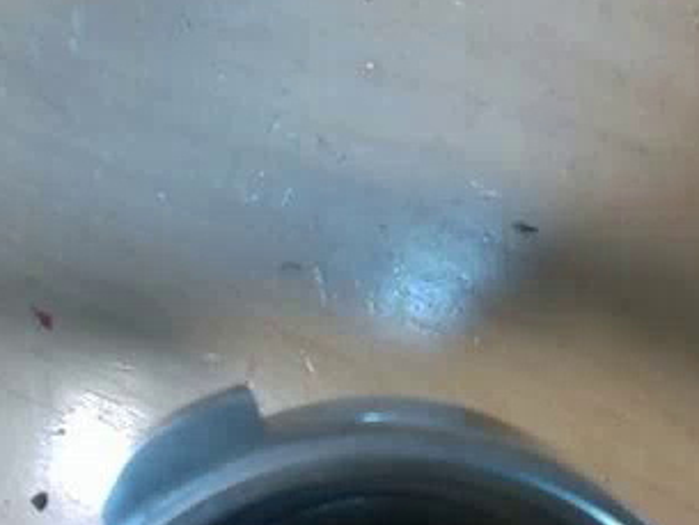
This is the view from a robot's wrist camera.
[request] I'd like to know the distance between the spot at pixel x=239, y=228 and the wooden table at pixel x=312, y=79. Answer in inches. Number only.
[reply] 1.3
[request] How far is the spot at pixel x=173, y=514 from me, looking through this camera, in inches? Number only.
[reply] 4.1
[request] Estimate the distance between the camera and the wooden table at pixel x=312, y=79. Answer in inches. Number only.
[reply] 11.0
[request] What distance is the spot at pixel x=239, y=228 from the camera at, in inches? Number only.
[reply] 11.1
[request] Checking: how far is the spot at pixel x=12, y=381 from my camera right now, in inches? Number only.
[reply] 11.5
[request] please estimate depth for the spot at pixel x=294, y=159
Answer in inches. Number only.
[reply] 11.0
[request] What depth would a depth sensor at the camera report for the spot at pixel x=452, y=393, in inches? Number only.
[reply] 10.9
